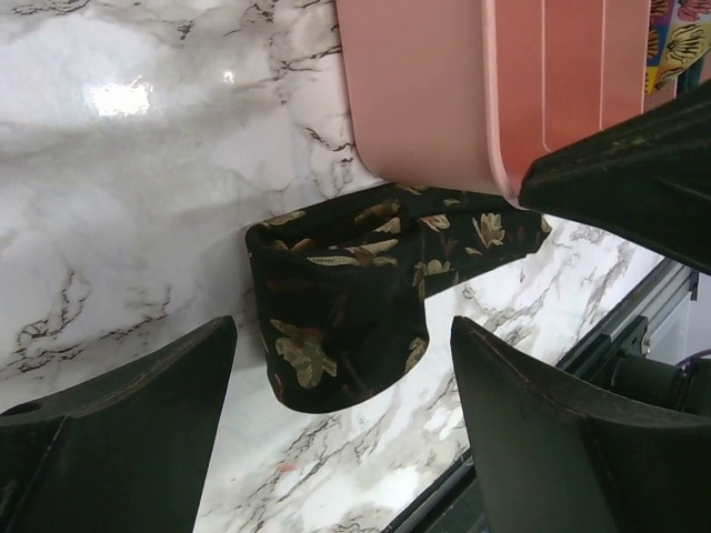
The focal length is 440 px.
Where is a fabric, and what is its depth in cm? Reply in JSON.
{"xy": [347, 267], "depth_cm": 14.7}
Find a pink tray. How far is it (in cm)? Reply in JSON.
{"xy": [464, 88], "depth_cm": 14.4}
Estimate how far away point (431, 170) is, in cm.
17.5
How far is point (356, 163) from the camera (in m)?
0.212
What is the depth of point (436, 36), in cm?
14.7
